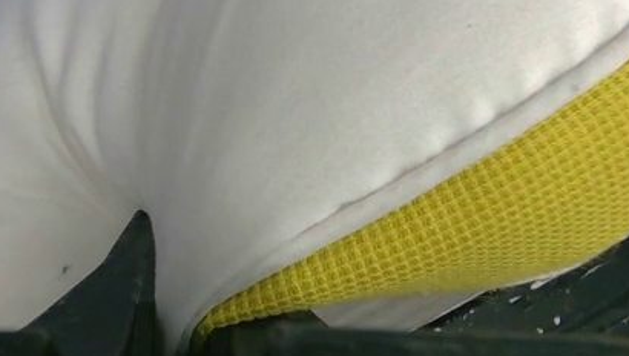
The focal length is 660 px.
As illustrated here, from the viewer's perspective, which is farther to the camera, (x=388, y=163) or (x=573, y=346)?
(x=388, y=163)

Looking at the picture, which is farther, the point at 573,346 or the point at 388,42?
the point at 388,42

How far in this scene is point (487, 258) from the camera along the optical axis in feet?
0.289

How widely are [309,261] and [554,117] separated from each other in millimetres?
34

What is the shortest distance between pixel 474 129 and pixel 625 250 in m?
0.529

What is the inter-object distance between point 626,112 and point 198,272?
2.24 inches

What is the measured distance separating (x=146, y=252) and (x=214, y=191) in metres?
0.025

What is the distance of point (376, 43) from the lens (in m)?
0.089

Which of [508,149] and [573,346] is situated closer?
[573,346]

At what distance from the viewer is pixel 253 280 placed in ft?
0.276

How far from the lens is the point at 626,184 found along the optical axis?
0.294ft

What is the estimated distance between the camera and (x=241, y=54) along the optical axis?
3.89 inches

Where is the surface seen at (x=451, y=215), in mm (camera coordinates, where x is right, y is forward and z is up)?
(16, 84, -4)

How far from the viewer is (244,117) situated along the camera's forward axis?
3.70 inches

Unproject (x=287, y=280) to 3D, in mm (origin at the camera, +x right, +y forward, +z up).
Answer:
(-4, 83, -13)

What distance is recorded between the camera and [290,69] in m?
0.093

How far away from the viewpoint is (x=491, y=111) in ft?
0.277

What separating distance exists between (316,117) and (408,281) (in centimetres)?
2.4

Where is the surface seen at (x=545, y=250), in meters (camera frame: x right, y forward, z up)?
(0.028, 0.090, -0.009)

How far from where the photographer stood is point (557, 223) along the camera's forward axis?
0.088 m

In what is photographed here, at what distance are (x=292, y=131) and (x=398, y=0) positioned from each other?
2.2 centimetres
